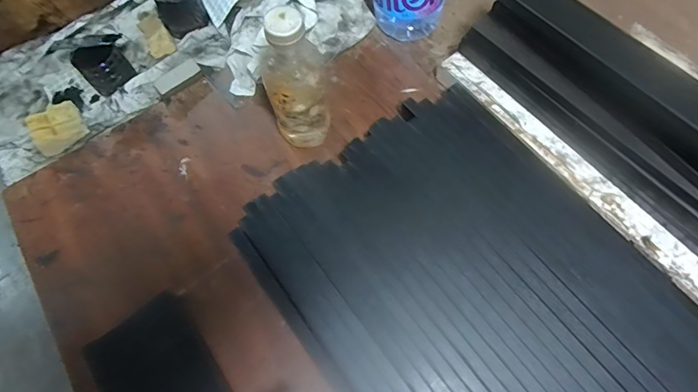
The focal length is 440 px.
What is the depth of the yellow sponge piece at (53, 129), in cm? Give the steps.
Edge pixels: (31, 140), (81, 115)
True size ≈ 8.1 cm
Apparent size = sqrt((81 - 31)^2 + (140 - 115)^2) = 56 px
Depth = focal length * true size / apparent size = 440 * 8.1 / 56 = 63.6 cm
